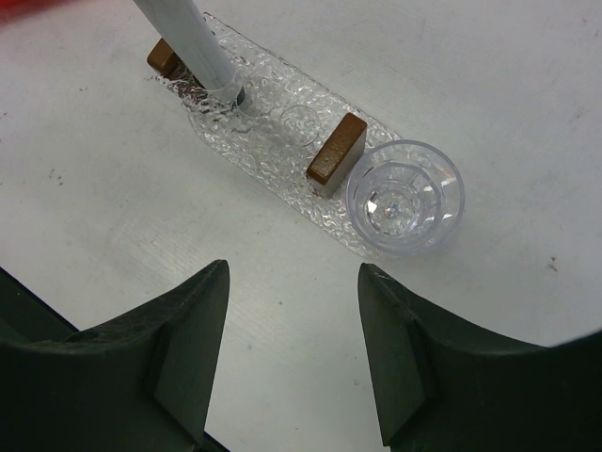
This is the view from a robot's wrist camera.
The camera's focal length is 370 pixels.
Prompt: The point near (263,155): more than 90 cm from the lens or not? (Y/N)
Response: N

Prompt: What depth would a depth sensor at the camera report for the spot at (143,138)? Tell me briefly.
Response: 39.7 cm or so.

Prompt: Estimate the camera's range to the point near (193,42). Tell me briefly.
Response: Around 26.1 cm.

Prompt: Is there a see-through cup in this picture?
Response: Yes, there is.

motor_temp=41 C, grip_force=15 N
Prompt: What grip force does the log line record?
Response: The log line records a grip force of 15 N.

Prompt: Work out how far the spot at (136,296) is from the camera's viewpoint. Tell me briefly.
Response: Maybe 38.2 cm.

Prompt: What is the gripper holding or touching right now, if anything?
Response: The gripper doesn't appear to be holding or touching anything.

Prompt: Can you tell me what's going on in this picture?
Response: A black two-fingered gripper is over a pale surface with a clear cup, brown blocks, a white tube-like object and a strip of clear, bumpy plastic.

